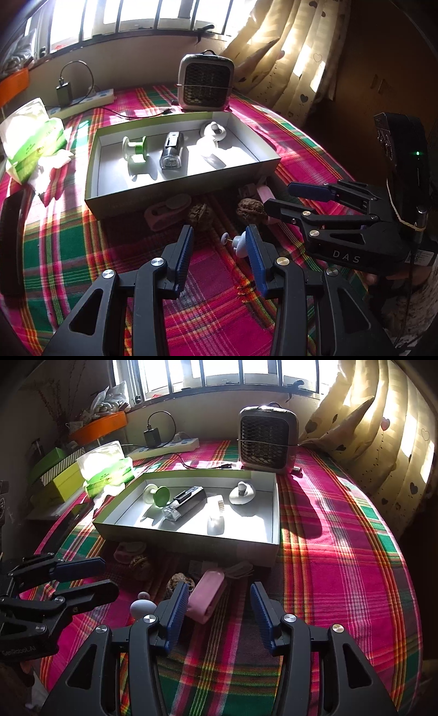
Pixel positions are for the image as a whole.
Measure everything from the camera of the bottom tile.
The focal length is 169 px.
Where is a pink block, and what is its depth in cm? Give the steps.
Location: (208, 596)
Edges: (195, 588), (219, 600)
Size in pixels = sqrt((219 - 195)^2 + (600 - 588)^2) = 27 px
Actual size ≈ 2.2 cm
Distance from the camera = focal length * actual size / size in pixels = 169 * 2.2 / 27 = 13.8 cm
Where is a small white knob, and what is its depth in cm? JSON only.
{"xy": [141, 606], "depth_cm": 12.4}
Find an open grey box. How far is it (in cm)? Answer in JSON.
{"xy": [192, 546], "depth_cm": 16.6}
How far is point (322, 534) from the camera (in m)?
0.187
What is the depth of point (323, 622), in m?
0.118
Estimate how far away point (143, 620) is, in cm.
7.3
